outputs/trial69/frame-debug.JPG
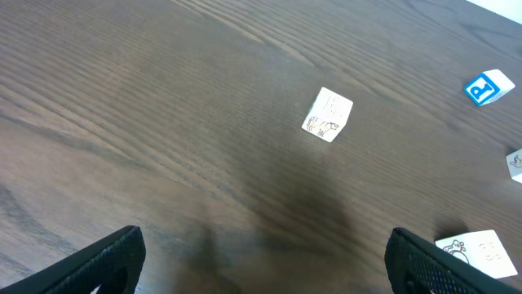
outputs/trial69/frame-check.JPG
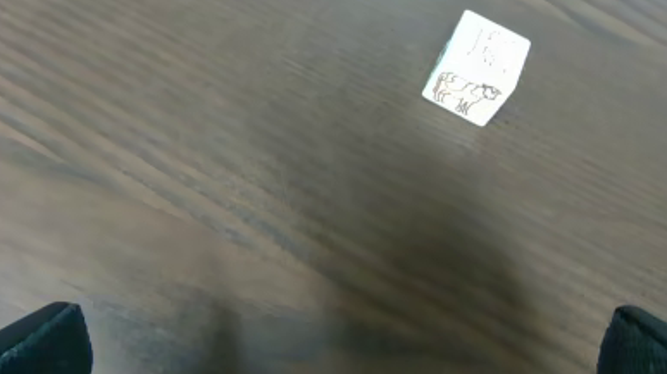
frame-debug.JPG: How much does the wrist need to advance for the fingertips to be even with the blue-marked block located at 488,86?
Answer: About 9 inches
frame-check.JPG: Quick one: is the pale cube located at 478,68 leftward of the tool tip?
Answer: No
